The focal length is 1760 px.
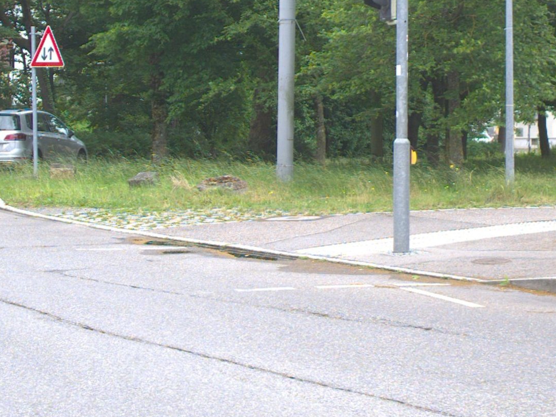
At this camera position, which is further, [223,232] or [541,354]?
[223,232]

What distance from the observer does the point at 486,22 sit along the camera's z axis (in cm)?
2560

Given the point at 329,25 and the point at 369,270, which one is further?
the point at 329,25

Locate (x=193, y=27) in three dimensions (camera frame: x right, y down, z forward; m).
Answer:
(-1.52, -3.21, 31.36)

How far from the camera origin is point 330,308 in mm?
13137

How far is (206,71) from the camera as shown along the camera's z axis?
31.3 m

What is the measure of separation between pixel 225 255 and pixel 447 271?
9.33ft

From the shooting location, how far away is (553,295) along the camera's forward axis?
14151 mm

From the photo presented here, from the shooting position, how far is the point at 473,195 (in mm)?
22928

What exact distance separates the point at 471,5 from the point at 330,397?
53.1 ft

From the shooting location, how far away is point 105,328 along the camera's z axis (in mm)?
11847

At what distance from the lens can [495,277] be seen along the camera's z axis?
50.3ft

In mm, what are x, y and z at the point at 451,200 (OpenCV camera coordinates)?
(2218, -103, 22624)

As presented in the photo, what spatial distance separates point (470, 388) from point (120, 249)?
9.17 m

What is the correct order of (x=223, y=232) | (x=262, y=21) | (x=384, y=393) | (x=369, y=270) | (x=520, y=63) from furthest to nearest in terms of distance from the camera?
1. (x=262, y=21)
2. (x=520, y=63)
3. (x=223, y=232)
4. (x=369, y=270)
5. (x=384, y=393)

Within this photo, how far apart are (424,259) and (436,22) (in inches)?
341

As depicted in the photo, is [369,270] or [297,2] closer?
[369,270]

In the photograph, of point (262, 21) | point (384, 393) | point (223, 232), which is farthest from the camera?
point (262, 21)

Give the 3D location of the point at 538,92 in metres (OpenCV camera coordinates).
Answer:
(3.82, -1.69, 25.89)

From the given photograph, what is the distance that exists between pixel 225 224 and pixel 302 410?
40.3ft

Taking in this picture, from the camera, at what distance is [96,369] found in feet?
32.5

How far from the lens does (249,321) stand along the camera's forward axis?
12282 mm

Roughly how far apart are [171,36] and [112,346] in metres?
20.2
